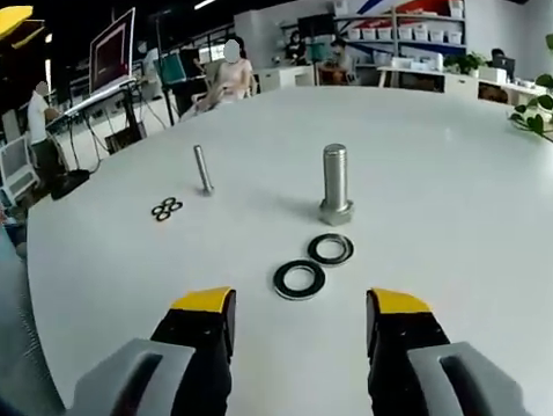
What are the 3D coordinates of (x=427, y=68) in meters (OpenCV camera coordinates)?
(1.583, -1.429, 1.890)

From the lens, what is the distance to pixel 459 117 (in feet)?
1.649

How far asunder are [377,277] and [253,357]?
10.1 centimetres

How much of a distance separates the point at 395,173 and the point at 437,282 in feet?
0.587

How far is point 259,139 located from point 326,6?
14.561 ft

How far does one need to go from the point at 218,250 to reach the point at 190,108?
8.037 feet

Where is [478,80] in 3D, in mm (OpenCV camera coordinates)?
(1985, -1201, 1526)

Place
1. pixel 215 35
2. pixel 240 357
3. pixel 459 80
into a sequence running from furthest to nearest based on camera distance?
pixel 215 35
pixel 459 80
pixel 240 357

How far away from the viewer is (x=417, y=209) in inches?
8.65

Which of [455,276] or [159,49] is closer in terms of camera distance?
[455,276]

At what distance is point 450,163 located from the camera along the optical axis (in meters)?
0.293

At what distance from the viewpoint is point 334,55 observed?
3300 mm

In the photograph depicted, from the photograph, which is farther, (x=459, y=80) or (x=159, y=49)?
(x=459, y=80)

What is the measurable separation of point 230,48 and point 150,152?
2033mm

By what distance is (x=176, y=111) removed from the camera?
212.2 centimetres

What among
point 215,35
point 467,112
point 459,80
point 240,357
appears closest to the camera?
point 240,357

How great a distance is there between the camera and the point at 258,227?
23.0 cm

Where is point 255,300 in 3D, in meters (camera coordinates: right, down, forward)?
(-0.015, 0.064, 0.160)

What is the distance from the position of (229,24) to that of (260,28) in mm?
796

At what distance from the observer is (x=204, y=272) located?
186mm

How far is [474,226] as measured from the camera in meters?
0.179

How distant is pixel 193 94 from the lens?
229.4 cm
